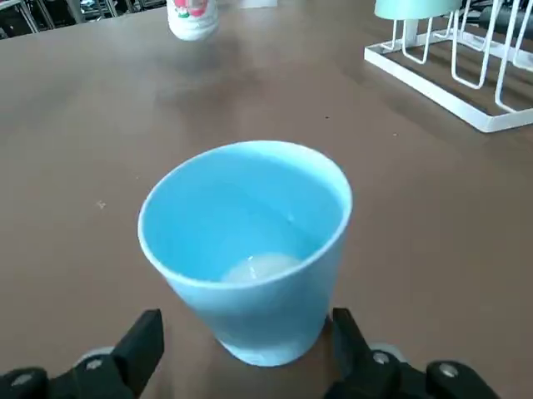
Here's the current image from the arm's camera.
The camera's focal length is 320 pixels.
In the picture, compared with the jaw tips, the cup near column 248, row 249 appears higher.
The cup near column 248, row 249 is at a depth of 177 millimetres.
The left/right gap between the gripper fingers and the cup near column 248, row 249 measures 2 millimetres left.
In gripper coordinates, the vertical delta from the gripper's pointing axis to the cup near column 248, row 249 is 25 millimetres up.
